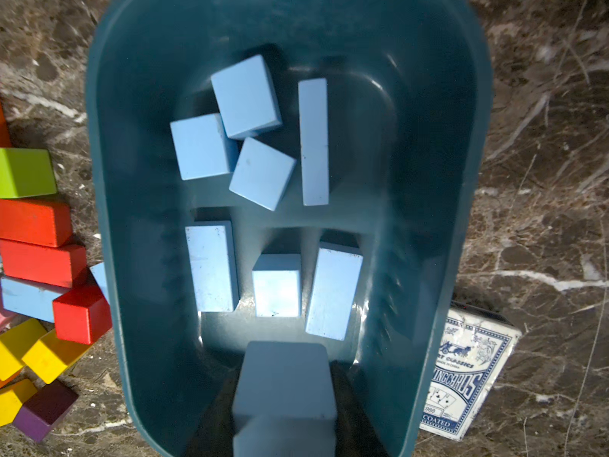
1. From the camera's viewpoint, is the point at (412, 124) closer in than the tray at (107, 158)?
nope
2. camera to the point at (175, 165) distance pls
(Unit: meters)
0.162 m.
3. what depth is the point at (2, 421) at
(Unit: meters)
I'd estimate 0.216 m.
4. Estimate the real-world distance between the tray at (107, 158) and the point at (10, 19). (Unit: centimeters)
I get 15.0 cm.
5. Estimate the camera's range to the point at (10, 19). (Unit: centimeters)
Estimated at 15.6 cm.
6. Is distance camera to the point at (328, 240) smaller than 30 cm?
yep
